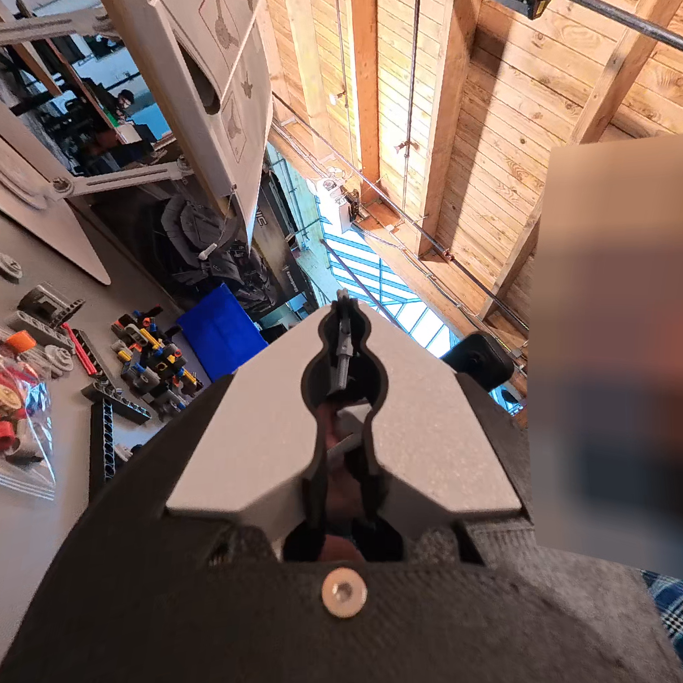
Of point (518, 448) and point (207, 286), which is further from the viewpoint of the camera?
point (207, 286)

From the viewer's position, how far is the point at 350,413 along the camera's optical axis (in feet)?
0.546

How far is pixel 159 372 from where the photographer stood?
0.340 m

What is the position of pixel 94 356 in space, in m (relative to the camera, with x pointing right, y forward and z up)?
(-0.169, 0.250, -0.011)

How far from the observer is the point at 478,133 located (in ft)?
10.760

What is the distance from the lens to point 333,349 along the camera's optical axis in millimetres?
128

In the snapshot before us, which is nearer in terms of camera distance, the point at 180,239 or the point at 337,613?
the point at 337,613

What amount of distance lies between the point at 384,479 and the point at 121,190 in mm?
675

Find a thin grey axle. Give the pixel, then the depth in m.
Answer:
(342, 354), 0.133 m

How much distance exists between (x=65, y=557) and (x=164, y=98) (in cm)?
36.9

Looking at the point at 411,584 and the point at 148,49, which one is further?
the point at 148,49

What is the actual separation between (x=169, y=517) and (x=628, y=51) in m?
2.759

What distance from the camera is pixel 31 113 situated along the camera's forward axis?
431.9 cm

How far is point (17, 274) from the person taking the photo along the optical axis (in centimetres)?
23.2

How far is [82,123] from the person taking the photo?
399.0 cm

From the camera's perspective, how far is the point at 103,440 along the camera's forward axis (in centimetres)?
19.6

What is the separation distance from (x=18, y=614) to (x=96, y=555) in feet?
0.320

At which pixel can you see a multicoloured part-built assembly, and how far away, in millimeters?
(153, 358), 333 millimeters

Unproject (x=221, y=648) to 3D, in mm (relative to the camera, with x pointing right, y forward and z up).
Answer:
(-15, 44, -37)
